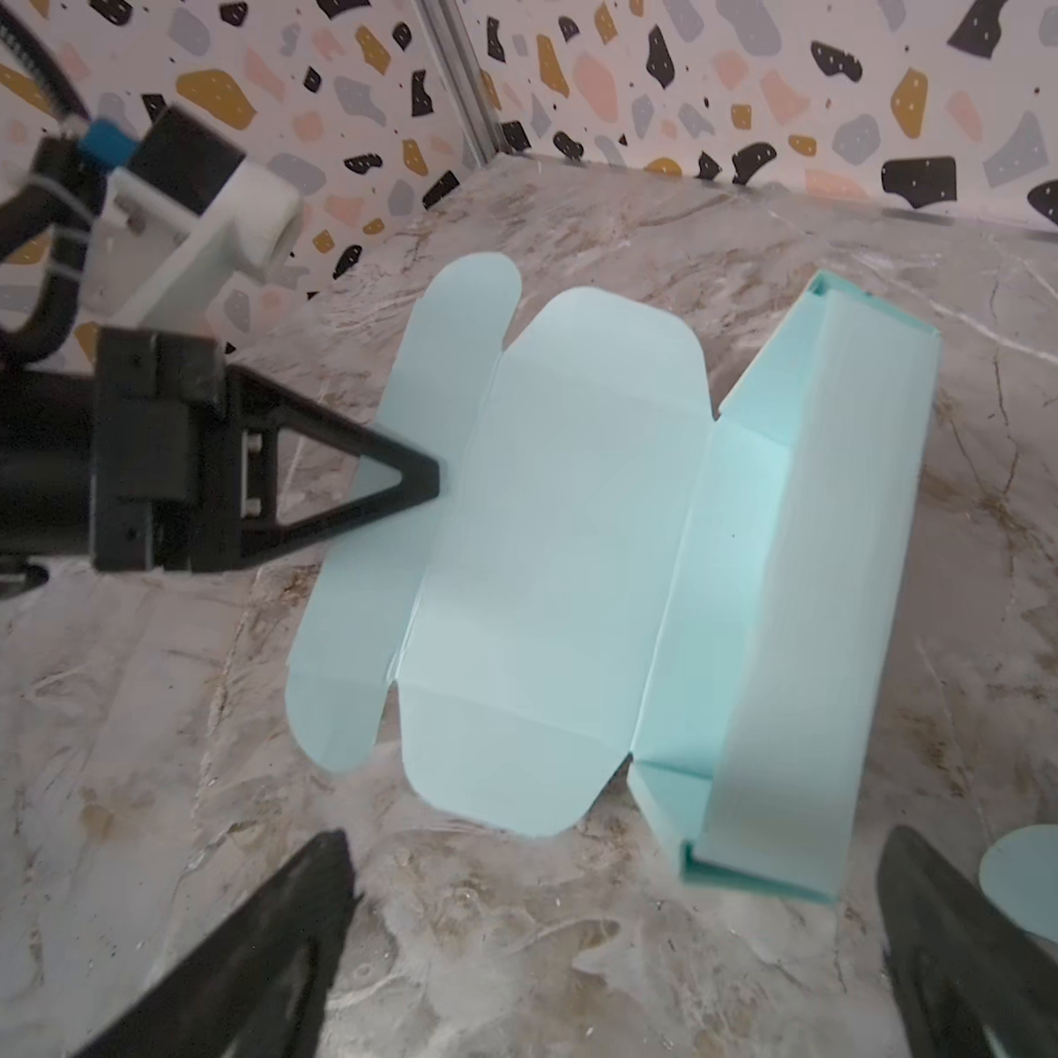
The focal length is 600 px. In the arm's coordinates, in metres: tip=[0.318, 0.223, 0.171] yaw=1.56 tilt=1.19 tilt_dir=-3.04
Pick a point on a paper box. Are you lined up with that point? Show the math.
Paper box: at (637, 592)
Spot straight below the gripper: (724, 973)
Gap right in the image ≈ -0.015 m
Gap up in the image ≈ 0.120 m
Image right, in the arm's axes = (cos(yaw), sin(yaw)) = (cos(1.56), sin(1.56)) = (0.011, 1.000)
Image up, in the arm's axes = (-sin(yaw), cos(yaw)) = (-1.000, 0.011)
Move = gap right · image right + gap up · image up = -0.015 · (0.011, 1.000) + 0.120 · (-1.000, 0.011) = (-0.120, -0.014) m
New position = tip + move = (0.318, 0.223) + (-0.120, -0.014) = (0.198, 0.209) m
Length of the move = √((-0.120)² + (-0.014)²) = 0.121 m
Lined up (within 0.02 m)? 0.121 ≥ 0.02, so no
